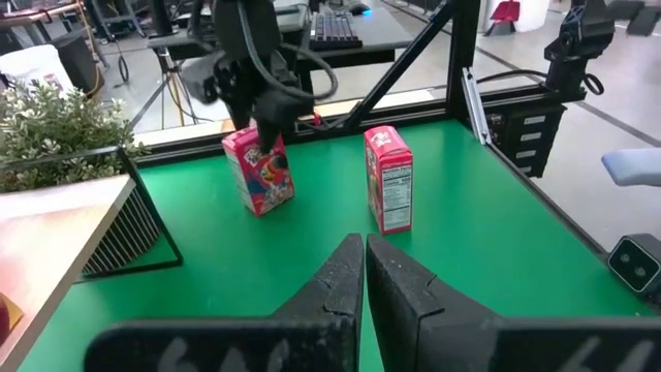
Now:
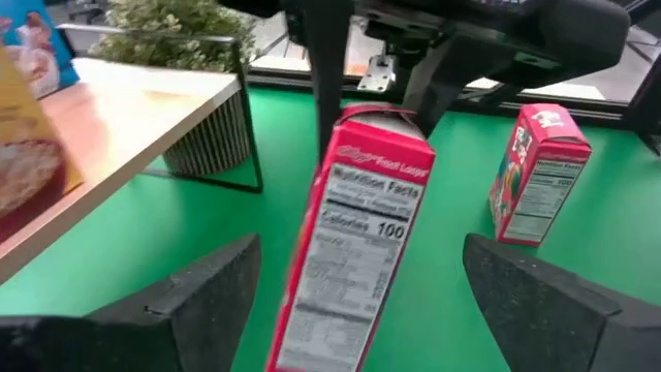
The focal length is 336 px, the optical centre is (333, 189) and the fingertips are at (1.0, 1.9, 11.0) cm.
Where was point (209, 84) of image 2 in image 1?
[105, 190]
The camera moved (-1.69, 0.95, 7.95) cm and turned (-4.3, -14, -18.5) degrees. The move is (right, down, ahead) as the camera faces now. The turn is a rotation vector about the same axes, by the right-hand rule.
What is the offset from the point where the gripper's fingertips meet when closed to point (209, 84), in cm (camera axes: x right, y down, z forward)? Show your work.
Same point in image 1: (105, 190)
Lens distortion: small
With the camera's turn undone = (105, 190) rotated by (4.3, 14, 18.5) degrees = (221, 114)
Shift in y = 114 - 84 = 30 px
Pixels from centre = 114 - 189 = -75 px
Depth = (focal length * move down - pixels from centre * move ahead) / shift = (336 * 0.95 - (-75) * 7.95) / 30 = (319.2 - (-596.25)) / 30 = 915.45 / 30 = 30.5 cm
Right of the camera: about -11.4 cm
Down from the camera: about -9.6 cm
From the fingertips = (right, down, depth) - fingertips = (-11.4, -9.6, 30.5) - (1.0, 1.9, 11.0) = (-12.4, -11.5, 19.5) cm
Is that point where the fingertips would close? no
